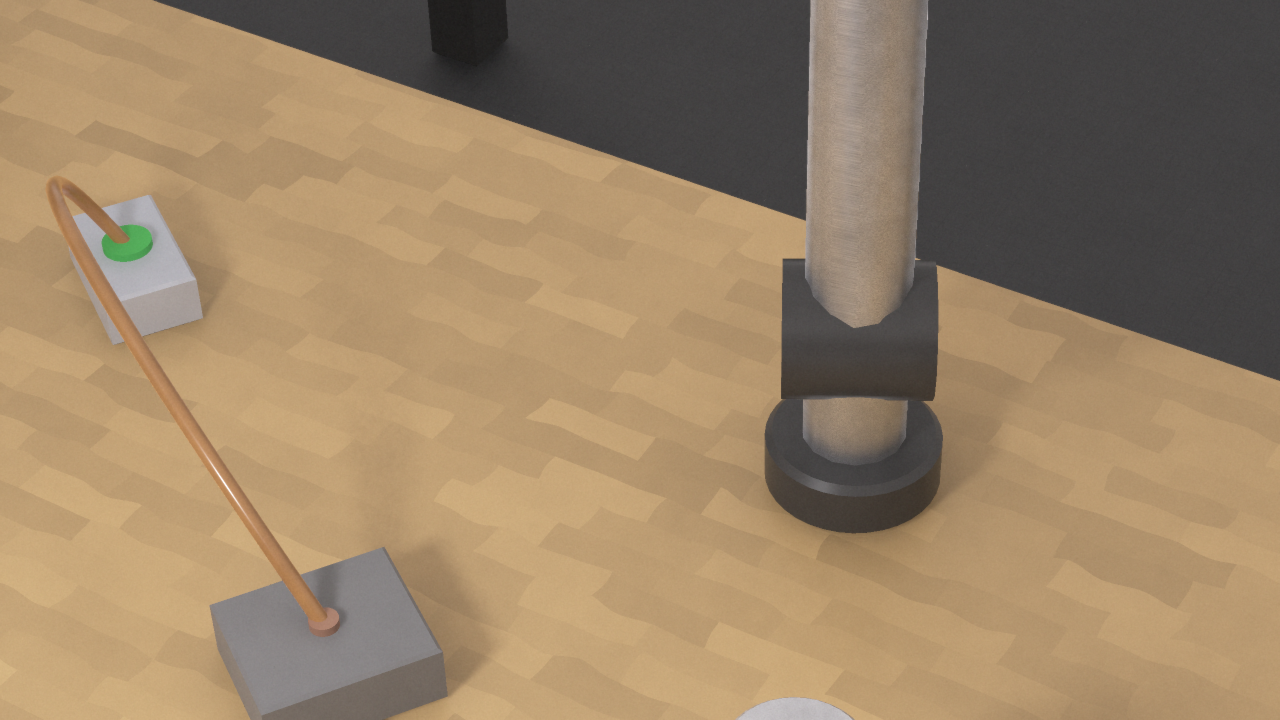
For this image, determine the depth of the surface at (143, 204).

1.58 m

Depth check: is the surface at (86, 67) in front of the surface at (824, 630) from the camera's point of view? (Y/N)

N

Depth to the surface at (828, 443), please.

1.38 m

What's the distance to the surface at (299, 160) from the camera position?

1.67 m

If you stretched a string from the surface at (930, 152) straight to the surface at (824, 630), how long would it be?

1.66 m

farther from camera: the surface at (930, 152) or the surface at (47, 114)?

the surface at (930, 152)

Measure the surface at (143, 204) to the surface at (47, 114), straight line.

0.17 m

